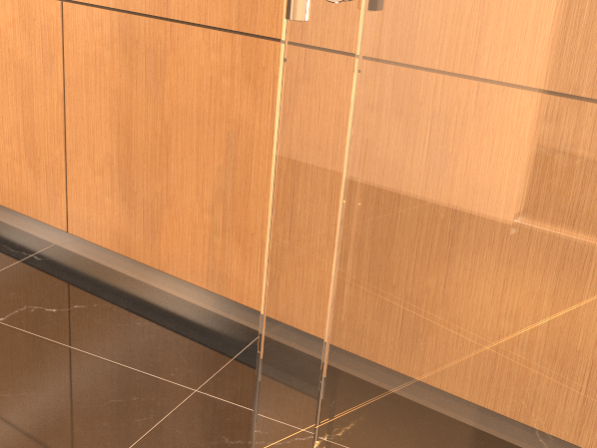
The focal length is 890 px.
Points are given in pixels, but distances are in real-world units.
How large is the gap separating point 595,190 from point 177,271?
2.25m

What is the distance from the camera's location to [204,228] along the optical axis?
2795 millimetres

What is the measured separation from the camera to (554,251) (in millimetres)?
808

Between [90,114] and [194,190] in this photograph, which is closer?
[194,190]

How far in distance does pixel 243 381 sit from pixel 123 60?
3.59 feet

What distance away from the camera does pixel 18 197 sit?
3334mm

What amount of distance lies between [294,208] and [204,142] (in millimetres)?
1735

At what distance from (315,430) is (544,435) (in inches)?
10.9

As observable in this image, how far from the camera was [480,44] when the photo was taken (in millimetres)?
802

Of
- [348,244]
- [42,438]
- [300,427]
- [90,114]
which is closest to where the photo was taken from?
[348,244]

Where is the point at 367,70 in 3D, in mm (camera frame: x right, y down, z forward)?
(66, -148, 874)

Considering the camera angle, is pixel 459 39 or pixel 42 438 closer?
pixel 459 39

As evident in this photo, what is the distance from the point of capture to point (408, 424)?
37.4 inches

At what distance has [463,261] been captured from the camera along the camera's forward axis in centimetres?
86

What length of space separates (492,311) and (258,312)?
78.7 inches

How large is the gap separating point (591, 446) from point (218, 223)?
6.56 feet

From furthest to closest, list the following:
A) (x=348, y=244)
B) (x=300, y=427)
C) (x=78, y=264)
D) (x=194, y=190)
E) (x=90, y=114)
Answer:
(x=78, y=264)
(x=90, y=114)
(x=194, y=190)
(x=300, y=427)
(x=348, y=244)

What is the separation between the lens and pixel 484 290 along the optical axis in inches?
33.8

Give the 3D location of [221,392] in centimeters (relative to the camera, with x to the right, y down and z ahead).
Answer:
(-22, 48, 248)

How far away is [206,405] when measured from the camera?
2406 mm

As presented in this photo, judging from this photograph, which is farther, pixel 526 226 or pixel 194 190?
pixel 194 190

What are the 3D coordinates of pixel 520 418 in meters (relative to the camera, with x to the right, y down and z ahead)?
(0.21, 0.19, 0.87)

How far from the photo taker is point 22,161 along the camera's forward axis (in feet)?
10.7
